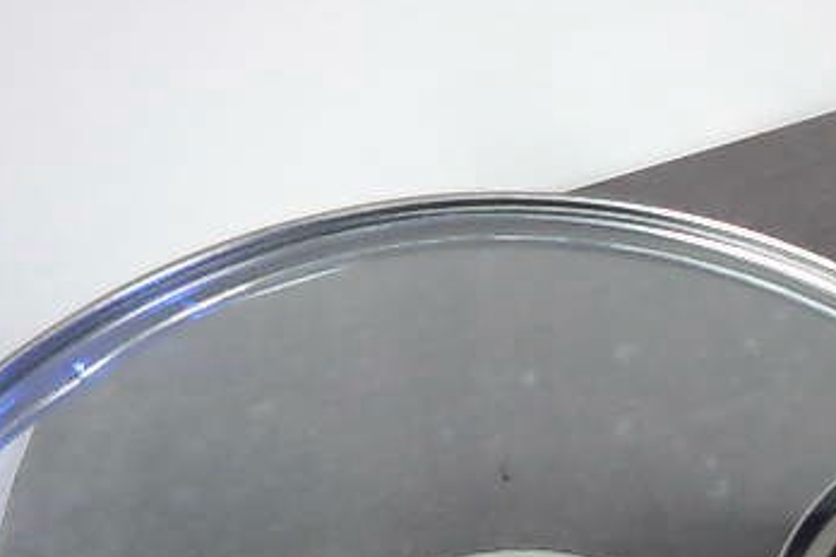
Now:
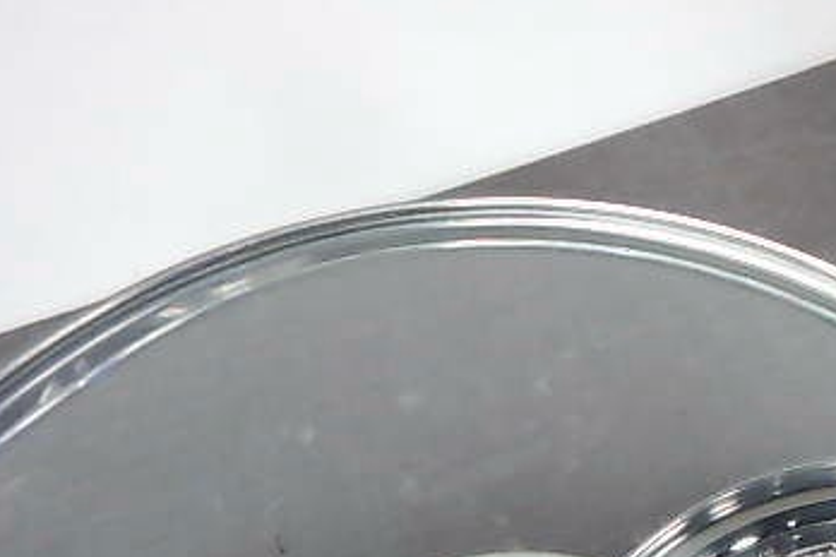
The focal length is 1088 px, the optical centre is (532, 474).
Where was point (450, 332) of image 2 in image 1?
[667, 289]
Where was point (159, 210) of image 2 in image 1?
[405, 170]
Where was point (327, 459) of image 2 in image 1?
[549, 399]
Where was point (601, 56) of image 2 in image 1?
[829, 32]
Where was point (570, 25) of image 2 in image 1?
[801, 1]
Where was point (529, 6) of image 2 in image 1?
out of view
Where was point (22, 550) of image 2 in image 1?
[276, 464]
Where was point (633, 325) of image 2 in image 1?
out of view
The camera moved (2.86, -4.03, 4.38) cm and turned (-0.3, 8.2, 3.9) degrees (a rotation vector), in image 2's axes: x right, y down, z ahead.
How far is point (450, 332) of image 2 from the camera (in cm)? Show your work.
Match in image 1: (667, 289)
Lens distortion: small
With the camera's turn undone = (667, 289) rotated by (0.3, -8.2, -3.9) degrees = (498, 281)
Shift in y = 281 - 332 = -51 px
Pixels from centre = 281 - 474 = -193 px
Depth = (focal length * move down - pixels from centre * move ahead) / shift = (1088 * (-4.03) - (-193) * 4.38) / (-51) = (-4384.64 - (-845.34)) / (-51) = -3539.3 / (-51) = 69.4 cm
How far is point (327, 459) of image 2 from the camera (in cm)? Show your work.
Match in image 1: (549, 399)
Lens distortion: small
With the camera's turn undone = (549, 399) rotated by (0.3, -8.2, -3.9) degrees = (387, 397)
Shift in y = 397 - 459 = -62 px
Pixels from centre = 397 - 474 = -77 px
Depth = (focal length * move down - pixels from centre * move ahead) / shift = (1088 * (-4.03) - (-77) * 4.38) / (-62) = (-4384.64 - (-337.26)) / (-62) = -4047.38 / (-62) = 65.3 cm
